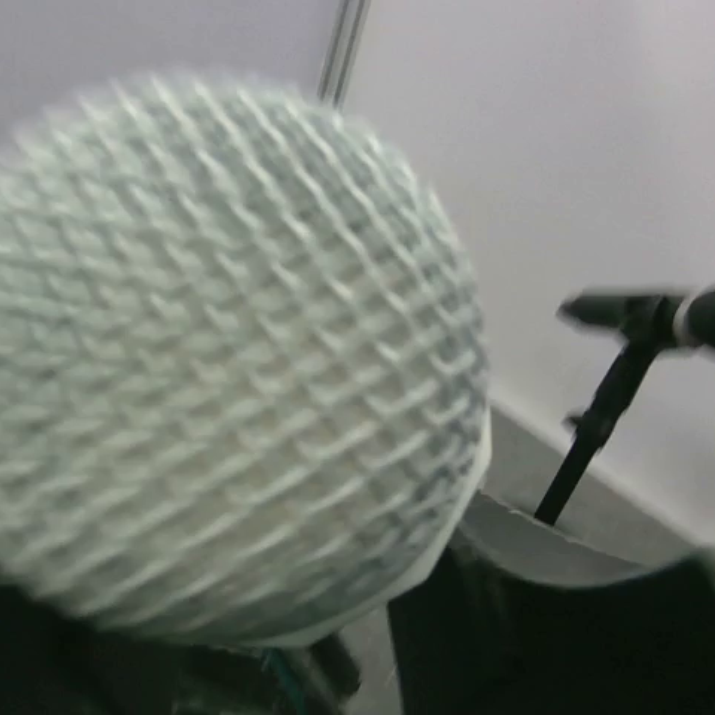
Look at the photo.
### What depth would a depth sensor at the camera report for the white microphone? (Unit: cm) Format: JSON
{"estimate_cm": 6}

